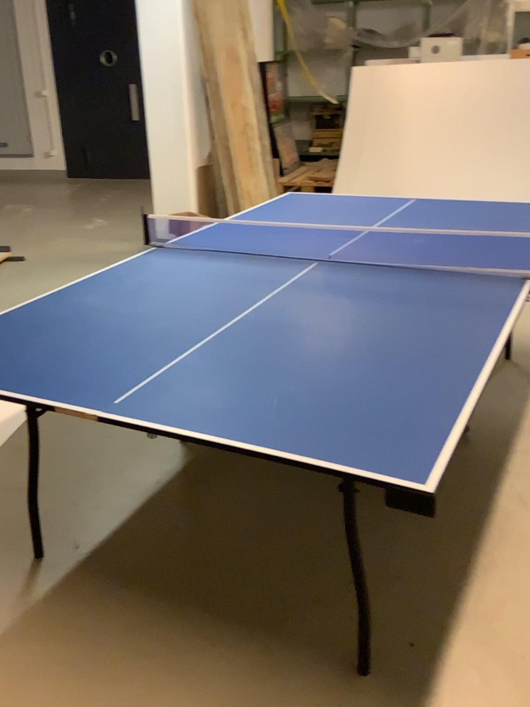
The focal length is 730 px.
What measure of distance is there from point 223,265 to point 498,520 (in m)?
1.31

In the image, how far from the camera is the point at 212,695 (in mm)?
1852

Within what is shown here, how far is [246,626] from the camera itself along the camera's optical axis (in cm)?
206

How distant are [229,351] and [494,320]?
30.1 inches

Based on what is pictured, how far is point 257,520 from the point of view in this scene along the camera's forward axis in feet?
8.29

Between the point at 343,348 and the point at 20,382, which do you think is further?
the point at 343,348

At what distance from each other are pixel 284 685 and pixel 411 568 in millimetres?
584

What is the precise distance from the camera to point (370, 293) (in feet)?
7.76

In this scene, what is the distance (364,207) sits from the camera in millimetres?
3044

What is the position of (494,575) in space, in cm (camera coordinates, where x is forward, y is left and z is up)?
(223, -69, -67)

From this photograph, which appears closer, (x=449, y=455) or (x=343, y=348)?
(x=343, y=348)

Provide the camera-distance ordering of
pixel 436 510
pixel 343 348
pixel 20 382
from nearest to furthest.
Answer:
1. pixel 20 382
2. pixel 343 348
3. pixel 436 510

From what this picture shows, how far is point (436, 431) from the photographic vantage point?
1506mm

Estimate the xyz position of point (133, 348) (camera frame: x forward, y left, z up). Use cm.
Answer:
(199, 36, 1)

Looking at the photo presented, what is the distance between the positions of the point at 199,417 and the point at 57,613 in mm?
918

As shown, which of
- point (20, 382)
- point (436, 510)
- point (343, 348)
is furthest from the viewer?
point (436, 510)

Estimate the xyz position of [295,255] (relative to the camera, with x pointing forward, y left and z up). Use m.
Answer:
(2.72, -0.11, 0.37)

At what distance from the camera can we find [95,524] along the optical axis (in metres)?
2.52

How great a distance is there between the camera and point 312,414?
63.4 inches

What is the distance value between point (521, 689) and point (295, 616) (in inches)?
23.9

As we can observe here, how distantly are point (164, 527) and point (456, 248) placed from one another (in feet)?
4.74

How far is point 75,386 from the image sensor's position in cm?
176
